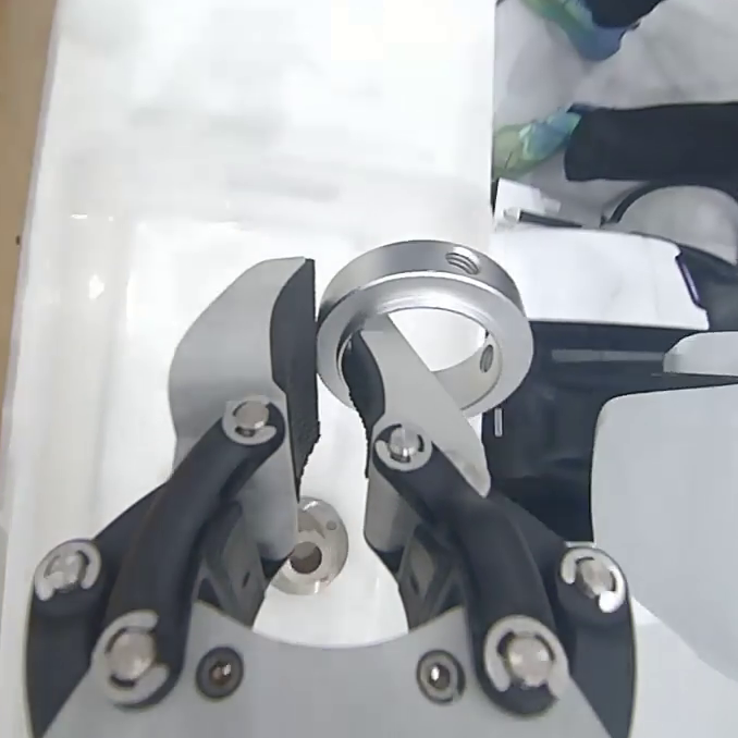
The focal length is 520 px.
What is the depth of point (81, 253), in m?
0.306
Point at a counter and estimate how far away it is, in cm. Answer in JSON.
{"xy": [261, 111], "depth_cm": 33.0}
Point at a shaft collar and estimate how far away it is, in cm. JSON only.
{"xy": [402, 271], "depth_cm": 11.3}
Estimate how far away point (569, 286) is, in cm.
72.9
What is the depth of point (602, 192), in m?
1.124
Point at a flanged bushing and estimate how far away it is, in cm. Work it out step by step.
Pixel: (330, 540)
Endpoints: (300, 594), (332, 506)
Apparent size = sqrt((332 - 300)**2 + (594 - 506)**2) = 94 px
True size ~ 5.1 cm
Distance = focal length * true size / apparent size = 520 * 5.1 / 94 = 28.2 cm
